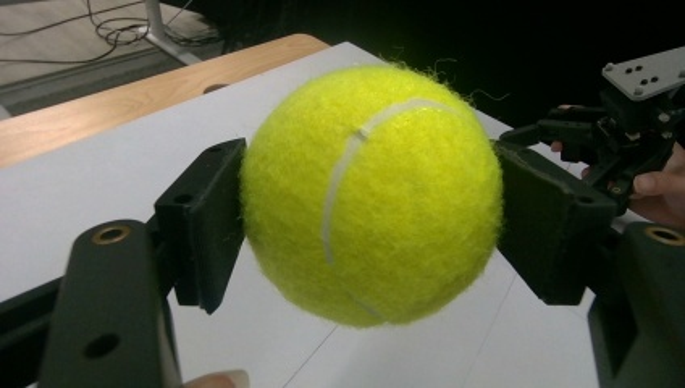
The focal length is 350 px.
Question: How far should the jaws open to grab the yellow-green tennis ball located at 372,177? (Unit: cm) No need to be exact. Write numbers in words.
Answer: seven centimetres

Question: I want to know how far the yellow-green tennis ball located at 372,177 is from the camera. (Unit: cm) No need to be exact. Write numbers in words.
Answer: eight centimetres

